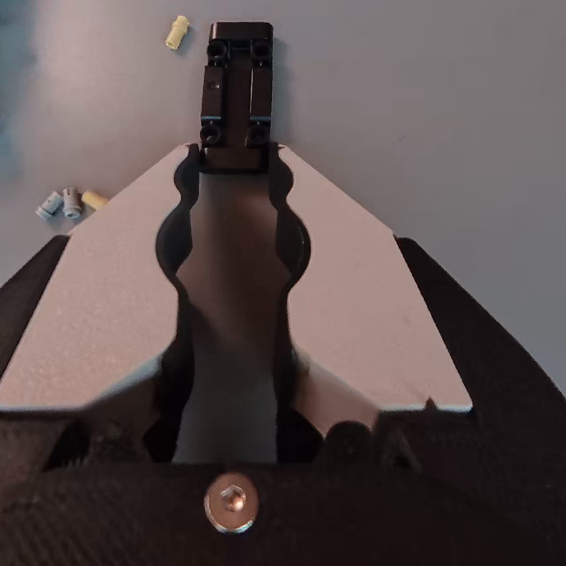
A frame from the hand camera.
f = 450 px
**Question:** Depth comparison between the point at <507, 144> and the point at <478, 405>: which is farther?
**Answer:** The point at <507, 144>.

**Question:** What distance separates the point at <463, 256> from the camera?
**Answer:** 14.8 cm.

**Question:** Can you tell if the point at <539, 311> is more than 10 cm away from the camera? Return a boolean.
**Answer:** True

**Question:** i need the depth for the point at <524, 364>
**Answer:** 7.8 cm.

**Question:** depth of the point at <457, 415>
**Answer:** 7.1 cm.

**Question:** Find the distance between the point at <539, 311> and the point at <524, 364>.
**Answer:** 7.8 cm.

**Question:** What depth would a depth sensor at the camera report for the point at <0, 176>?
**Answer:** 15.1 cm.

